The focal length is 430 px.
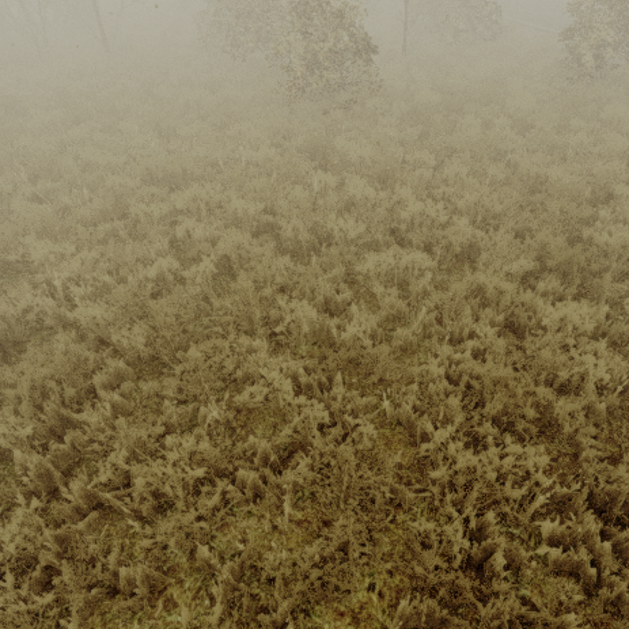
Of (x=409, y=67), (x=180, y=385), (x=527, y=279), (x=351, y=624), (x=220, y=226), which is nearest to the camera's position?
(x=351, y=624)

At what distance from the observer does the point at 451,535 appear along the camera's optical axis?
2997mm

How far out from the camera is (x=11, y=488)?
146 inches

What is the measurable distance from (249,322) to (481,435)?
2800mm

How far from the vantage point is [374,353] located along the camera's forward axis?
458 centimetres

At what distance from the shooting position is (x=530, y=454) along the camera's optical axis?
338 centimetres

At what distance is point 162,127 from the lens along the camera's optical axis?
32.4ft

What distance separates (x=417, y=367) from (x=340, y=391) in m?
1.05

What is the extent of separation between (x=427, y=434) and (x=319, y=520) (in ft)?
3.93

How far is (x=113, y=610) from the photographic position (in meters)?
3.28

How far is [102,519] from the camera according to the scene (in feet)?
12.4

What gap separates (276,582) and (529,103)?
35.1ft

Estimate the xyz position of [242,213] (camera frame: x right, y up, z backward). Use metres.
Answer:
(-1.07, 1.54, -6.63)

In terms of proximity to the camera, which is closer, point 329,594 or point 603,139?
point 329,594

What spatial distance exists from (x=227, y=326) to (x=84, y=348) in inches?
59.1

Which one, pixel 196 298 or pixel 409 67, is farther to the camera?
pixel 409 67

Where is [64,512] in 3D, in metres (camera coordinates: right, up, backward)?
(-1.87, -1.49, -3.56)

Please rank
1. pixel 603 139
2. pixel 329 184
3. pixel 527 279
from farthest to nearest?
pixel 603 139, pixel 329 184, pixel 527 279

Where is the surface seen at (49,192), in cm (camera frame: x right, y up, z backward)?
(-463, 218, -801)

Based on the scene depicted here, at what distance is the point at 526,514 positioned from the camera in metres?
3.29

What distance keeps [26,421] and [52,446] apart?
340 mm

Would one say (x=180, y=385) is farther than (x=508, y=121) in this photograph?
No

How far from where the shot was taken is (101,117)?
10549mm
